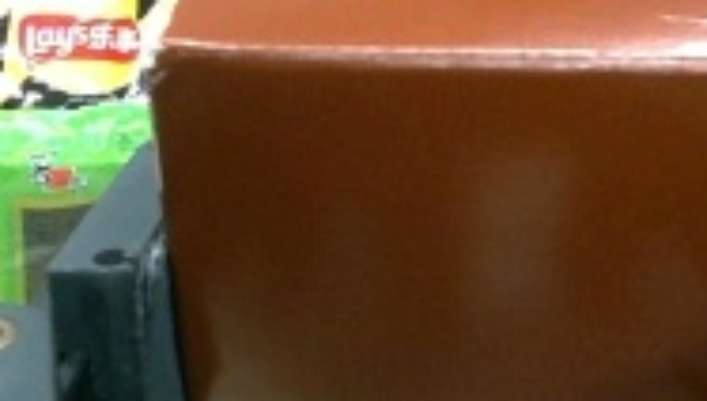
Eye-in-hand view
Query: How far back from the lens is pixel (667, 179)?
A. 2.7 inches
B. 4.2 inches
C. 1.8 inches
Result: A
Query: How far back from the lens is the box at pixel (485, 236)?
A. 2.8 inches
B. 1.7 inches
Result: A
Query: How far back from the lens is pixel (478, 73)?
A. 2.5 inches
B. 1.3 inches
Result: A
